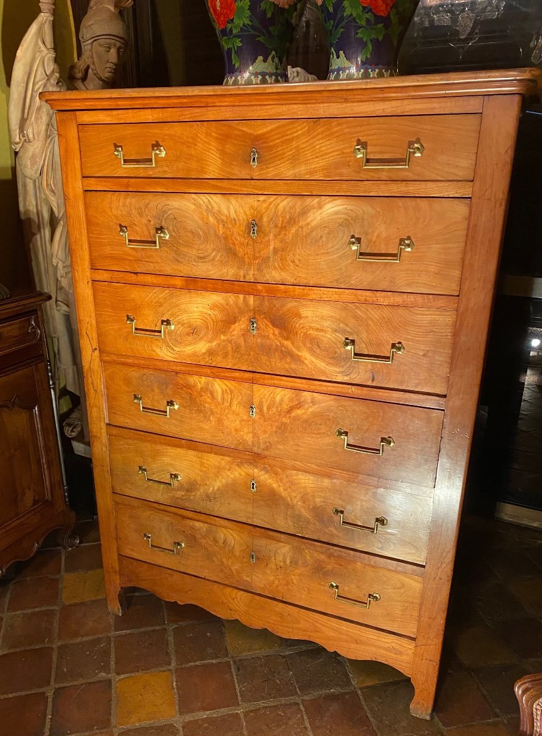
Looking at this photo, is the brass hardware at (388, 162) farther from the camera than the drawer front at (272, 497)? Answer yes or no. No.
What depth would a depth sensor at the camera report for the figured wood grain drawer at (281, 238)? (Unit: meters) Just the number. 1.57
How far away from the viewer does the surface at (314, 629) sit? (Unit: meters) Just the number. 1.82
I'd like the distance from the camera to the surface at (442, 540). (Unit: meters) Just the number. 1.63
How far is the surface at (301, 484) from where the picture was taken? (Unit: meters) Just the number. 1.72
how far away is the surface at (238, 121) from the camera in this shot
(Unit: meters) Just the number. 1.53
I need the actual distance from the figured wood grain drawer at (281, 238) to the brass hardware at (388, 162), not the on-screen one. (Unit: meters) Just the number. 0.26
